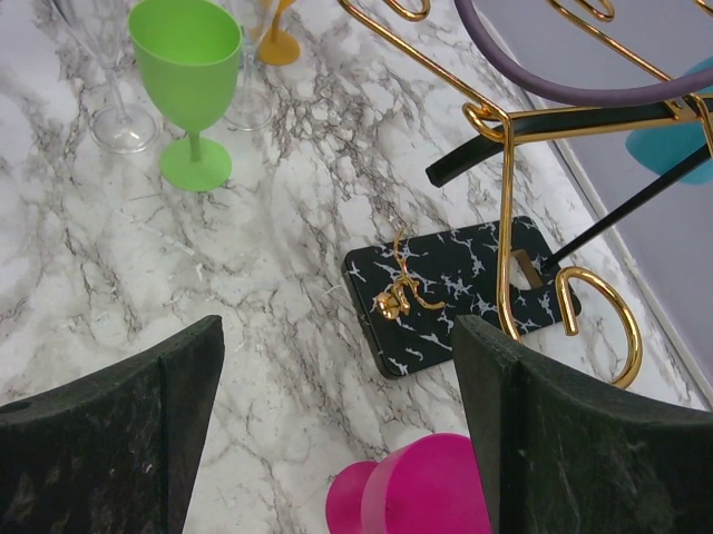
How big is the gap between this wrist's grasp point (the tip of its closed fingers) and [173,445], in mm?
63

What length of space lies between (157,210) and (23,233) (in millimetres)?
116

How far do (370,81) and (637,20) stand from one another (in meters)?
0.353

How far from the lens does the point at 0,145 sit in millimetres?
431

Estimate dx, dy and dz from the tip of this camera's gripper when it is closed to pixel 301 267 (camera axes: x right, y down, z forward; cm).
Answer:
(-5.3, -2.0, 31.0)

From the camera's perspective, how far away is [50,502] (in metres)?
0.064

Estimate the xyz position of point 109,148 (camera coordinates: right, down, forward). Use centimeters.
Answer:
(-26.4, -12.8, 46.2)

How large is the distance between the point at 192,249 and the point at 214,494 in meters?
0.224

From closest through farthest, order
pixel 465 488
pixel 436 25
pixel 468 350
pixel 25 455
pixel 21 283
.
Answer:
pixel 25 455, pixel 468 350, pixel 465 488, pixel 21 283, pixel 436 25

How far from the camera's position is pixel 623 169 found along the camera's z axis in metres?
0.611

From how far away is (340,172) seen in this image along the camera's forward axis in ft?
1.738

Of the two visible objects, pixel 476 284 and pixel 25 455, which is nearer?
pixel 25 455

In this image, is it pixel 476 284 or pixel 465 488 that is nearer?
pixel 465 488

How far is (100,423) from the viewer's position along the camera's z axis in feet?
0.247

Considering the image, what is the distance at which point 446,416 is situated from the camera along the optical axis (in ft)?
1.407

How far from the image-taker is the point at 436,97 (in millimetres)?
642

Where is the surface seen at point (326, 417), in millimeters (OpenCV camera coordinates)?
(-29, 135, 398)

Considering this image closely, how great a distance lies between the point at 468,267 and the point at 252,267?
0.236 meters

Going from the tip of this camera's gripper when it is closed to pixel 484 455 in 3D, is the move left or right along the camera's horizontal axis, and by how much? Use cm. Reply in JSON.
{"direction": "right", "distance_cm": 4.1}

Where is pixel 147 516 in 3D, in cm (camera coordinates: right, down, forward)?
(-4.5, 5.3, 9.3)

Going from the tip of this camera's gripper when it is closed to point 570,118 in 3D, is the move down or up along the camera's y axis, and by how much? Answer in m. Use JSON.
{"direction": "up", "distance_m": 0.097}

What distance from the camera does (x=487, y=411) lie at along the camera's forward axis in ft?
0.375

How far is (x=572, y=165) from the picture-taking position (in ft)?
2.182

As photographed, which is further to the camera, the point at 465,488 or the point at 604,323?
the point at 604,323

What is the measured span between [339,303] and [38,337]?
266 millimetres

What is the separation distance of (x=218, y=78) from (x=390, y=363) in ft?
0.948

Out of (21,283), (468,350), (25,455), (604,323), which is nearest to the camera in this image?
(25,455)
